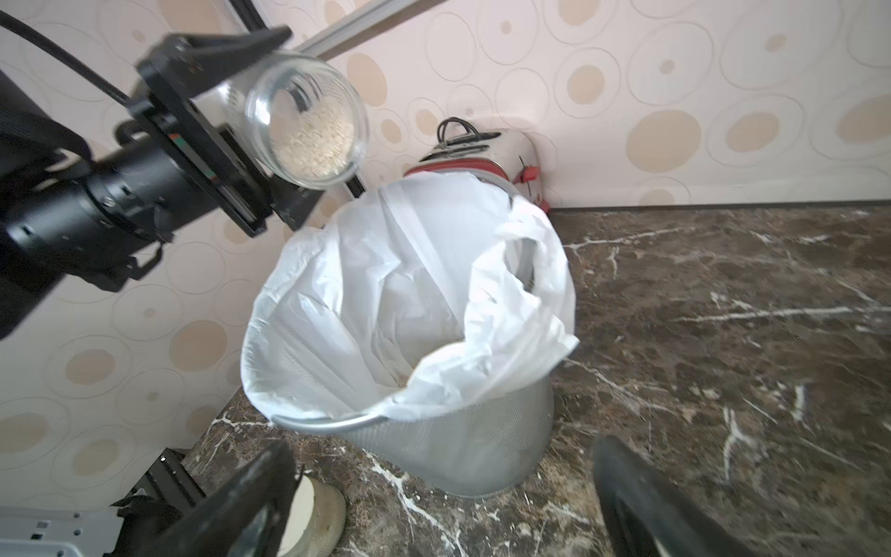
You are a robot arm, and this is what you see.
Q: Tell me the end-effector-frame translation to the grey bin at (457, 457). Use centimeters. Tell me briefly.
A: The fingertips need to go 1.1cm right, 18.3cm down and 12.8cm forward.
Q: Does the loose beige lid at (309, 511) appear on the left or right relative to the tool tip? Tell me briefly.
A: left
Q: Is the loose beige lid at (309, 511) beyond where the jaws end up after a 30cm advance along their pointing direction? (yes/no)
A: no
Q: wrist camera: gripper needs up or down to point at the loose beige lid at (309, 511)? Tell me briefly.
A: The gripper should go down.
